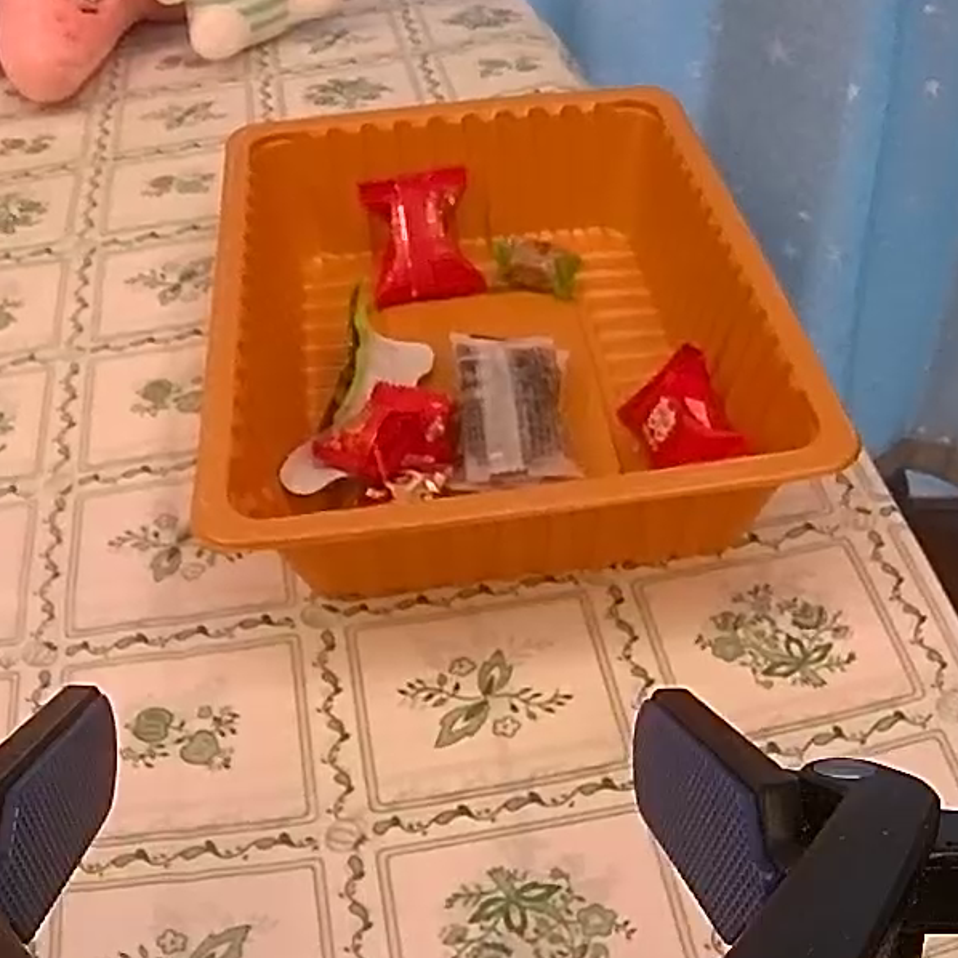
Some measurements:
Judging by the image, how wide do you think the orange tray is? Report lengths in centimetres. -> 21.6
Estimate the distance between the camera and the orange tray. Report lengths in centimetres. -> 57.5
